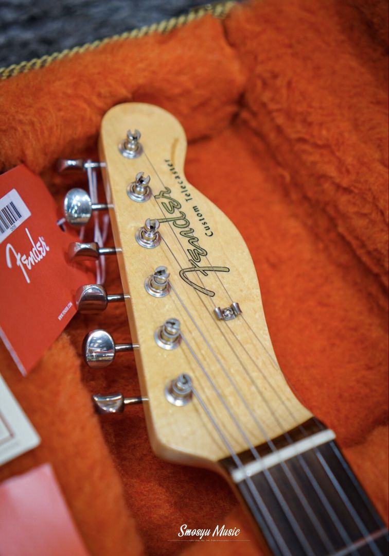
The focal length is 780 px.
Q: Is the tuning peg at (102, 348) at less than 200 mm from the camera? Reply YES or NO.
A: NO
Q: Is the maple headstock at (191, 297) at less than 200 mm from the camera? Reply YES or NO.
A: NO
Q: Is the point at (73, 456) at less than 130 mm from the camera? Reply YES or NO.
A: NO
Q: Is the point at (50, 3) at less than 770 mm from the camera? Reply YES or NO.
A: YES
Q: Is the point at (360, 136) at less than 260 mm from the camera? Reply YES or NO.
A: NO
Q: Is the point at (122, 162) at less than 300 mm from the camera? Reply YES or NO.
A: NO
